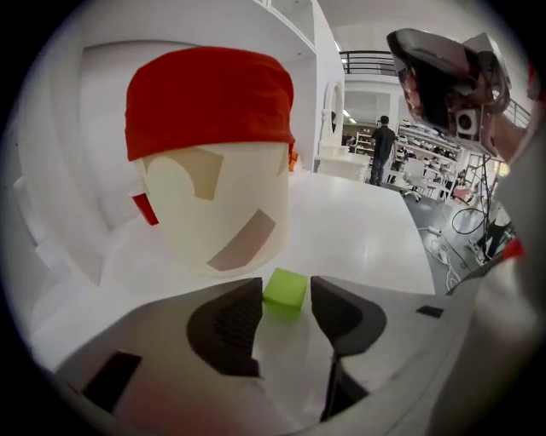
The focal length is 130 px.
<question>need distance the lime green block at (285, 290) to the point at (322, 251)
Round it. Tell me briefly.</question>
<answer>Just about 0.09m.</answer>
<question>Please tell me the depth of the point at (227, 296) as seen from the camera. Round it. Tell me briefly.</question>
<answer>About 0.06m from the camera.</answer>
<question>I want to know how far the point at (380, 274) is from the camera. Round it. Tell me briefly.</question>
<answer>Close to 0.13m.</answer>
